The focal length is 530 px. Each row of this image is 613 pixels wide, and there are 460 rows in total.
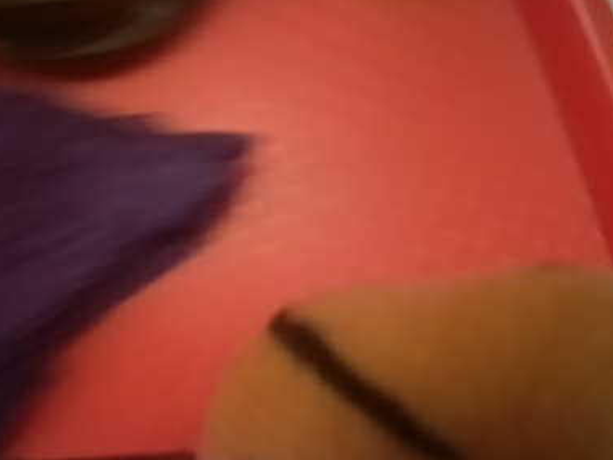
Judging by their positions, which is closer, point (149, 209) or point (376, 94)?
point (149, 209)

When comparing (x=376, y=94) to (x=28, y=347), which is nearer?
(x=28, y=347)

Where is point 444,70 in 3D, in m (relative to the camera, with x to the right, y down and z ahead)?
(0.038, -0.044, 0.150)

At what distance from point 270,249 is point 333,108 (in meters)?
0.041

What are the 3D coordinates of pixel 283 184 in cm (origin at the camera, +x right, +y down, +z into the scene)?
(-0.6, -1.2, 14.3)

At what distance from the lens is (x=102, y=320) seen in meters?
0.135

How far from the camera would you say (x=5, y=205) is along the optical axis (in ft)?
0.395

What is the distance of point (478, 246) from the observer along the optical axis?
0.481 ft

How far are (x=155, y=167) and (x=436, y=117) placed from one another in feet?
0.248

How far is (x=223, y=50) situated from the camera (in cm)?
14.5

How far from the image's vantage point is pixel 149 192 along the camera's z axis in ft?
0.406

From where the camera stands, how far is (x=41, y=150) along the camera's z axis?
0.398 ft

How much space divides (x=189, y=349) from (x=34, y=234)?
4.5cm

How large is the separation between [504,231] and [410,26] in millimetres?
62

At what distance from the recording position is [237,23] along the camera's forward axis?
0.146 metres

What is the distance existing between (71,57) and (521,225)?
0.413 ft

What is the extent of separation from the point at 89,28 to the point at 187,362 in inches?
3.27

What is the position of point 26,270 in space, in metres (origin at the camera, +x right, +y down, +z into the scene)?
(-0.062, 0.009, 0.120)

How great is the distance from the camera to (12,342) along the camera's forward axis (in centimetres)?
12.1

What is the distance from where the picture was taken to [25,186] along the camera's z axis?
0.121 meters
